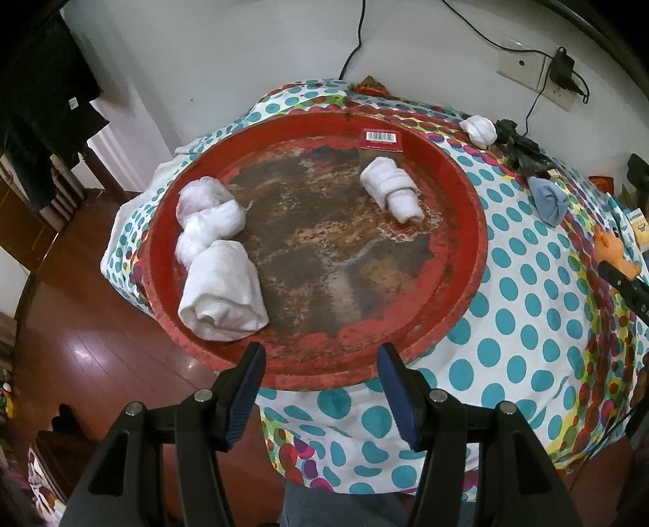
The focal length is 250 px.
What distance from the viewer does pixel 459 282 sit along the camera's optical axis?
172 mm

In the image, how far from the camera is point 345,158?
276 mm

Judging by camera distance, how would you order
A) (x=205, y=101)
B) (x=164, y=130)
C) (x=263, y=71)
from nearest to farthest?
(x=263, y=71) < (x=205, y=101) < (x=164, y=130)

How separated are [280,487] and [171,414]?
772 mm

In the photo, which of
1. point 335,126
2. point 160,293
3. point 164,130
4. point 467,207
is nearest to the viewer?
point 160,293

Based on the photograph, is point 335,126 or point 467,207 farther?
point 335,126

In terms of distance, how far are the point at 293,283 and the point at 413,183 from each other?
13.6 centimetres

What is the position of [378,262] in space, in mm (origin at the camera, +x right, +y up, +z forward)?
(49, 15, 207)

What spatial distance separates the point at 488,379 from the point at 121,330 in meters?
1.24

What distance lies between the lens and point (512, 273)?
0.623 ft

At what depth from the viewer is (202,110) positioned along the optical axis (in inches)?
21.14

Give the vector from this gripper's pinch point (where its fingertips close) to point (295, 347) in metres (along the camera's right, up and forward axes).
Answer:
(-0.018, -0.016, 0.049)

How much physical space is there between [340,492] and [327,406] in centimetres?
11.6

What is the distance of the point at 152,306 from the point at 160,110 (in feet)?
2.66

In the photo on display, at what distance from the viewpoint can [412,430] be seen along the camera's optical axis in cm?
6.4

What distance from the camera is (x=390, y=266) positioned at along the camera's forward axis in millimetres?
205

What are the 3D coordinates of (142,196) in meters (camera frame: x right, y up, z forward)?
(-0.467, 0.217, 0.503)

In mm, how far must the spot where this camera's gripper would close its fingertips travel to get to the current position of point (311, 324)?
57

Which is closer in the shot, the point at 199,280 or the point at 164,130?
the point at 199,280

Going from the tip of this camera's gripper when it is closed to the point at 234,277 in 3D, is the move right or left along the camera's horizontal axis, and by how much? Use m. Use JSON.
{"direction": "left", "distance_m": 0.058}

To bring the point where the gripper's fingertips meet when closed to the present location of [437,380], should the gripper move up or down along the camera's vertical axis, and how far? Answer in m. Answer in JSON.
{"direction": "down", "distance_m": 0.040}

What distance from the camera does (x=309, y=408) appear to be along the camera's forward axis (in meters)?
0.16

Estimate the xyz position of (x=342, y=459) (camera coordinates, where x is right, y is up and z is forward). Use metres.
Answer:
(0.018, -0.150, 0.168)

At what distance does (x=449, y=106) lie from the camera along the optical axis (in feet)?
1.12

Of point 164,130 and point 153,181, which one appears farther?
point 164,130

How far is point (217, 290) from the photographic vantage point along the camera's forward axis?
14.6cm

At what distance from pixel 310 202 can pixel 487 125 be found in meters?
0.29
